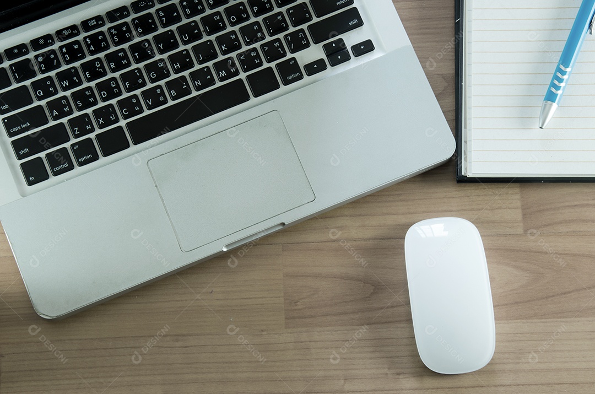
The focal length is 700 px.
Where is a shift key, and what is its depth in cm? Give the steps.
Pixel: (40, 141)
Edge pixels: (14, 151), (67, 131)
Size in pixels = √((67 − 14)² + (151 − 131)²) = 57 px
Actual size ≈ 4.1 cm
Distance from the camera = focal length × actual size / size in pixels = 700 × 4.1 / 57 = 50.4 cm
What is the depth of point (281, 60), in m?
0.524
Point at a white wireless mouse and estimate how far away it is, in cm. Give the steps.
Pixel: (450, 296)
Edge pixels: (438, 218), (461, 373)
Size in pixels = √((461 − 438)² + (373 − 218)²) = 157 px
Actual size ≈ 11.3 cm
Distance from the camera = focal length × actual size / size in pixels = 700 × 11.3 / 157 = 50.4 cm
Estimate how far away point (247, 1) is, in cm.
52.8
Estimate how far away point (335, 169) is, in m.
0.520
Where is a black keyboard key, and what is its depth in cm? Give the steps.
Pixel: (188, 111)
Edge pixels: (129, 134), (246, 89)
Size in pixels = √((246 − 129)² + (134 − 89)²) = 125 px
Actual size ≈ 9.3 cm
Distance from the camera = focal length × actual size / size in pixels = 700 × 9.3 / 125 = 52.1 cm
